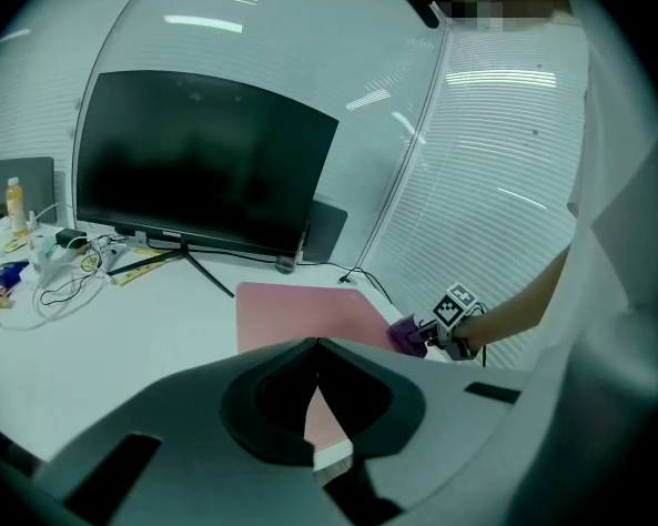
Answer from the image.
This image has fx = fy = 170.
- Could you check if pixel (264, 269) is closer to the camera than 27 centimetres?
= no
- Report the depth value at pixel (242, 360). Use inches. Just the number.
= 2.7
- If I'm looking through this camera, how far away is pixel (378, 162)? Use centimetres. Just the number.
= 64.5
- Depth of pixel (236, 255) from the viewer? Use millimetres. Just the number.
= 531
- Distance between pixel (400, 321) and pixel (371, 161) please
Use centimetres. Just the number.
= 62.0
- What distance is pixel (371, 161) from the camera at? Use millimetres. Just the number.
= 629
